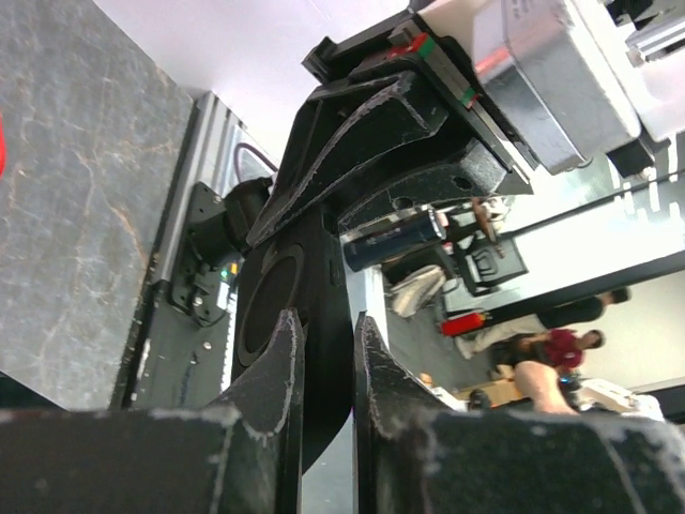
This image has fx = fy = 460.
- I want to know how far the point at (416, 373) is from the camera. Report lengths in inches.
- The depth is 131.8in.
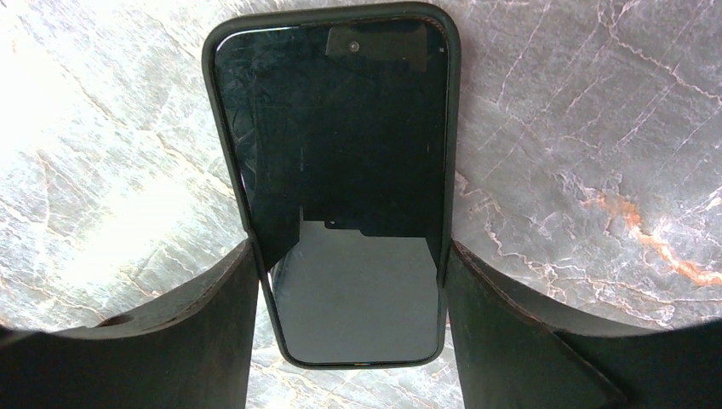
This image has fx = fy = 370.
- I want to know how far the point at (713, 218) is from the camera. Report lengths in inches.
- The depth is 5.6in.
